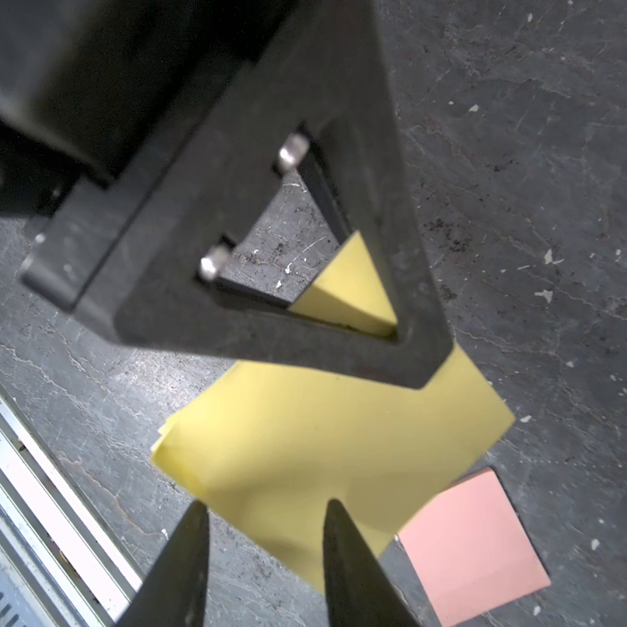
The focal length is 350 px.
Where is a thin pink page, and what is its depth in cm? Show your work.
Location: (465, 541)
Edges: (418, 576), (521, 525)
Size in pixels = √((521 - 418)² + (576 - 525)²) = 115 px
Real size ≈ 7.7 cm
Distance from the camera = focal length × real size / size in pixels = 350 × 7.7 / 115 = 23.4 cm
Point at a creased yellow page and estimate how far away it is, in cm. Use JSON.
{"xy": [287, 438], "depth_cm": 9.2}
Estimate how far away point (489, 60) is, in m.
0.253
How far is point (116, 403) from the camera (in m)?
0.287
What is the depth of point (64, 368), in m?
0.295
